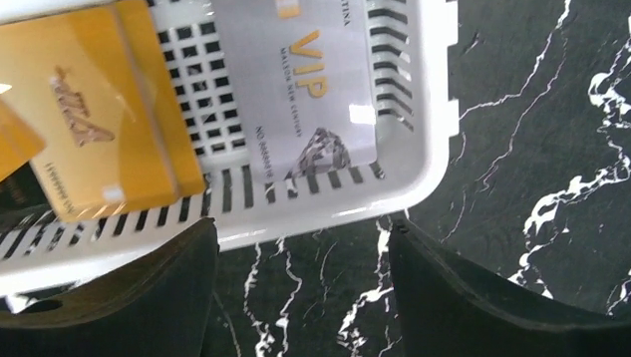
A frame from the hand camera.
point (215, 347) range from camera (mm)	262
point (159, 208) observed depth (mm)	193
viewer distance to point (446, 308) (mm)	96
point (54, 154) depth estimate (mm)	177
range to point (528, 132) (mm)	219
point (58, 255) or point (580, 67) in front	point (58, 255)
